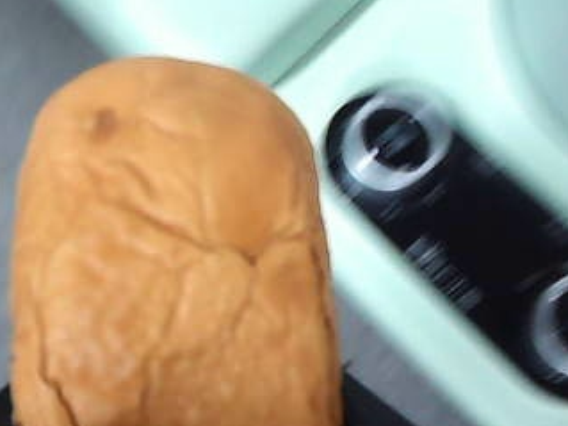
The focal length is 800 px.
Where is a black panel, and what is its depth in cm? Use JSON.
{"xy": [494, 250], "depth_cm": 28.0}
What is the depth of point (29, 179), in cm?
11.6
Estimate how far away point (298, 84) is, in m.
0.31
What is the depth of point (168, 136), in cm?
11.2
